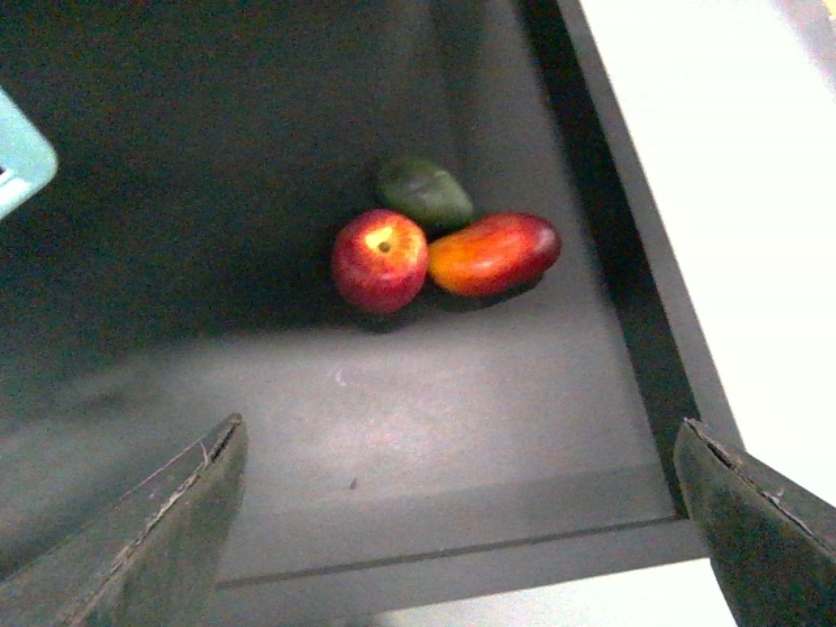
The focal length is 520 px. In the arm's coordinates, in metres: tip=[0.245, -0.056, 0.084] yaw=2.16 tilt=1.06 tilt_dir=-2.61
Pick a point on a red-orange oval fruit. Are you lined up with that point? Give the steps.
Red-orange oval fruit: pixel (506, 248)
Spot straight below the gripper: (381, 566)
Gap right in the image ~ 0.090 m
Gap up in the image ~ 0.236 m
Image right, in the arm's axes = (cos(yaw), sin(yaw)) = (cos(2.16), sin(2.16)) = (-0.556, 0.831)
Image up, in the arm's axes = (-sin(yaw), cos(yaw)) = (-0.831, -0.556)
Move = gap right * image right + gap up * image up = 0.090 * (-0.556, 0.831) + 0.236 * (-0.831, -0.556) = (-0.246, -0.056) m
Goal = tip + move = (0.245, -0.056) + (-0.246, -0.056) = (-0.001, -0.112) m
Length of the move = sqrt((-0.246)**2 + (-0.056)**2) = 0.252 m
Lined up (within 0.02 m)? 0.252 >= 0.02, so no
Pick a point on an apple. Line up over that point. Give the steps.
Apple: pixel (379, 260)
Spot straight below the gripper: (381, 566)
Gap right in the image ~ -0.013 m
Gap up in the image ~ 0.207 m
Image right, in the arm's axes = (cos(yaw), sin(yaw)) = (cos(2.16), sin(2.16)) = (-0.556, 0.831)
Image up, in the arm's axes = (-sin(yaw), cos(yaw)) = (-0.831, -0.556)
Move = gap right * image right + gap up * image up = -0.013 * (-0.556, 0.831) + 0.207 * (-0.831, -0.556) = (-0.165, -0.126) m
Goal = tip + move = (0.245, -0.056) + (-0.165, -0.126) = (0.080, -0.182) m
Length of the move = sqrt((-0.165)**2 + (-0.126)**2) = 0.208 m
Lined up before the move (within 0.02 m)? 0.208 >= 0.02, so no
